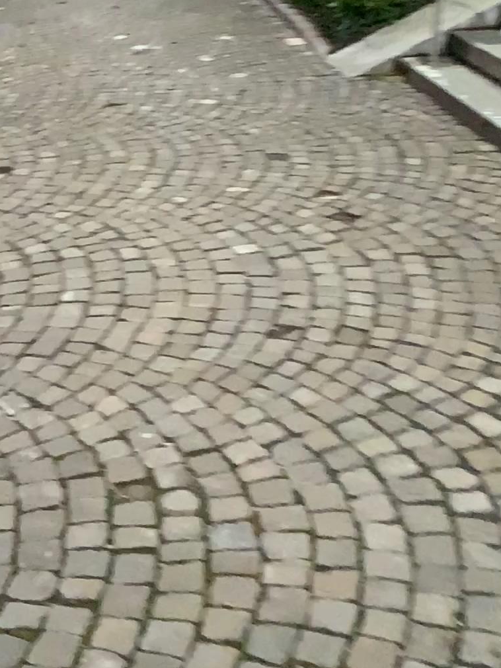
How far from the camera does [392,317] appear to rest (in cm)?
351

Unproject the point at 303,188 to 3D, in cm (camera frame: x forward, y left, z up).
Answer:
(459, -23, 64)

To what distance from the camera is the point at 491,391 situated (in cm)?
308

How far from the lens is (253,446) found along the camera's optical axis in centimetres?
281

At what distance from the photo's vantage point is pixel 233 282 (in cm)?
372

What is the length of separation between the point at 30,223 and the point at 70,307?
0.84m

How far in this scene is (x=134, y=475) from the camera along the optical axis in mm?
2674

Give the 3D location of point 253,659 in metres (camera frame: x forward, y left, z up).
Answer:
(2.13, 0.00, -0.63)

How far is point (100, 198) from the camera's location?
4.49 meters

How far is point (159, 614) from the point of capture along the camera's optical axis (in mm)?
2235

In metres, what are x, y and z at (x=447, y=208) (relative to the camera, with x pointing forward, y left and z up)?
(4.40, -0.82, 0.53)

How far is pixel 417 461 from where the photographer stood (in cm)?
276

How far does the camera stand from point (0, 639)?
2173 mm
